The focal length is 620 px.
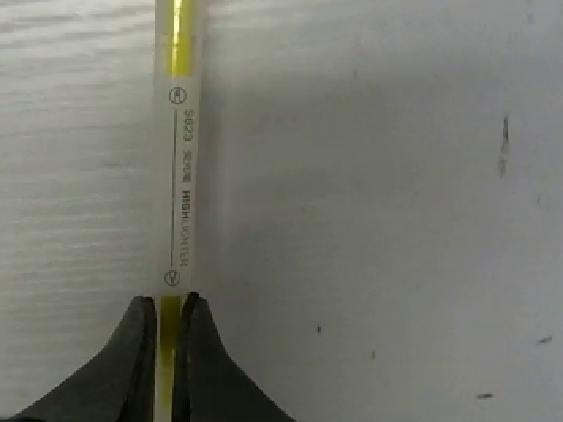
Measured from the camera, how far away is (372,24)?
0.155 metres

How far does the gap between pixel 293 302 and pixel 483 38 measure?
0.081m

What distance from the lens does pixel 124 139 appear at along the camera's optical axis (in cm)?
15.2

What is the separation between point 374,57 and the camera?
157 mm

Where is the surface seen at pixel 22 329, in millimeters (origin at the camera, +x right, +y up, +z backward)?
(-70, -32, -159)

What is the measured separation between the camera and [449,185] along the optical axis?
16.7cm

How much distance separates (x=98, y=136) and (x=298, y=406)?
92 millimetres

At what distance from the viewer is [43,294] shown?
15.7cm

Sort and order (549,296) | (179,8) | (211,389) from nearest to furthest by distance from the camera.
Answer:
(211,389)
(179,8)
(549,296)

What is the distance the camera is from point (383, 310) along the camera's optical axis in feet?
0.562

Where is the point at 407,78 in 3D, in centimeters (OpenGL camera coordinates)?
(3.0, 3.2, -15.9)

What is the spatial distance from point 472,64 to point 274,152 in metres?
0.053

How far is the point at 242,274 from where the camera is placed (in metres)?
0.164

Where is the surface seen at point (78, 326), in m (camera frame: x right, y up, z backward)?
(-0.055, -0.031, -0.161)

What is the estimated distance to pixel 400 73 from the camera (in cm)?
15.9

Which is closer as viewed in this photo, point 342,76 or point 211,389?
point 211,389

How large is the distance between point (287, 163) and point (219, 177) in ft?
0.058

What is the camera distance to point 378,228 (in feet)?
0.545

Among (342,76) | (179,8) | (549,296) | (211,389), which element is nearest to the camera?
(211,389)

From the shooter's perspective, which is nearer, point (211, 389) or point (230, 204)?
point (211, 389)

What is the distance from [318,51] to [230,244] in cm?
5.3

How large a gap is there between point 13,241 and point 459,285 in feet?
0.391

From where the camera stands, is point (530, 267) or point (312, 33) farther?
point (530, 267)
